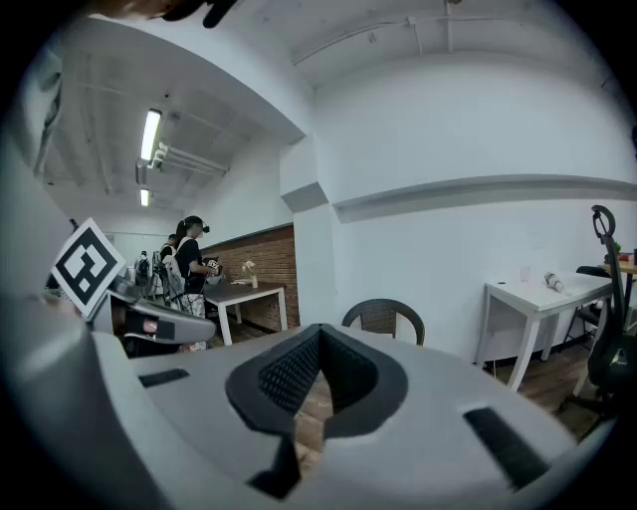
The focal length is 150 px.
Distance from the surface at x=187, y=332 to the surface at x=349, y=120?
5.7 feet
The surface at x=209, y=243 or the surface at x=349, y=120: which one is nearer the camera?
The surface at x=349, y=120
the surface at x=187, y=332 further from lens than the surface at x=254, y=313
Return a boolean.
False
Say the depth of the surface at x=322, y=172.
3.9 feet
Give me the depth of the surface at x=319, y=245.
4.1 feet
